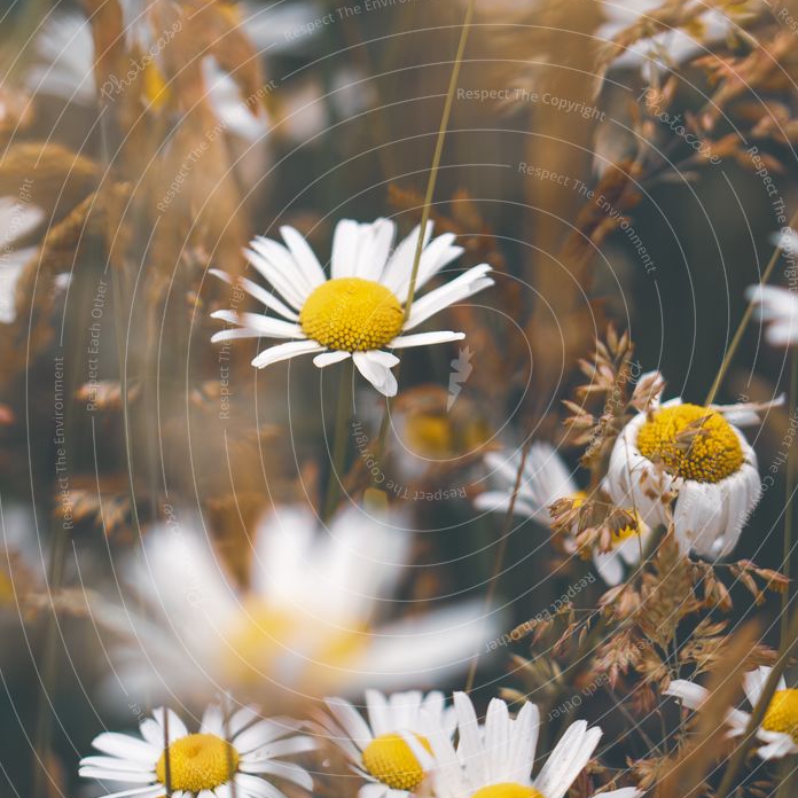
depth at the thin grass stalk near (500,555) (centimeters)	18
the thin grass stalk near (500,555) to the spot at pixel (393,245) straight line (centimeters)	4
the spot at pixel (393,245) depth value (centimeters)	18
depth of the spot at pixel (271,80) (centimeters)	18
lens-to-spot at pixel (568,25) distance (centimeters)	18
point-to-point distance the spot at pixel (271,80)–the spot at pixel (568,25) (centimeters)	4
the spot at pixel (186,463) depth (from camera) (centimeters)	18
